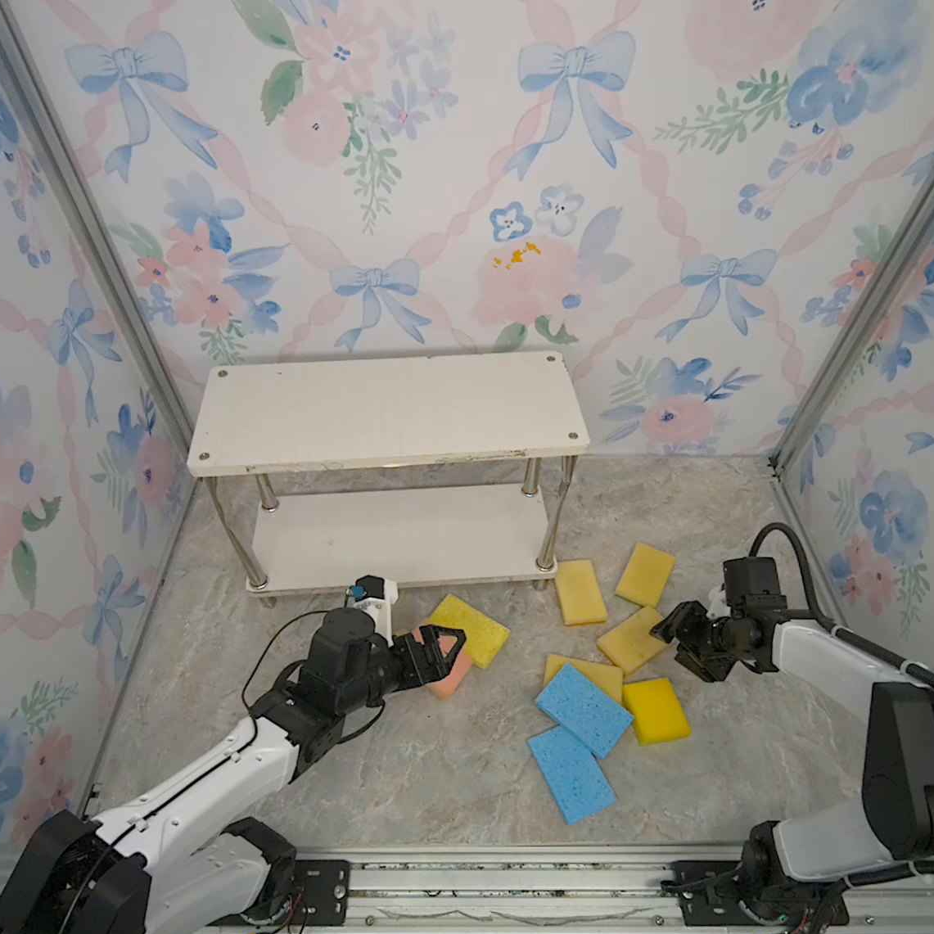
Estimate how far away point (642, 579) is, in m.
1.032
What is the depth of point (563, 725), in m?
0.868
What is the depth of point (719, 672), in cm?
84.9
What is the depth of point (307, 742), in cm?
59.8
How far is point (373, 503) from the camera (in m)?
1.065
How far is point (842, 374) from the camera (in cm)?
106.8
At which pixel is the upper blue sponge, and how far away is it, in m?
(582, 710), 0.872 m
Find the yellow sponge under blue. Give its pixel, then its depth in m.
(605, 679), 0.926 m
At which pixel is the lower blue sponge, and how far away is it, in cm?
(575, 778), 83.3 cm
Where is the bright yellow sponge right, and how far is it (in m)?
(658, 714), 0.879 m
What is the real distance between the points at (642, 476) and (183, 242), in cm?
90.0
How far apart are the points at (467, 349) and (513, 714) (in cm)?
61.8
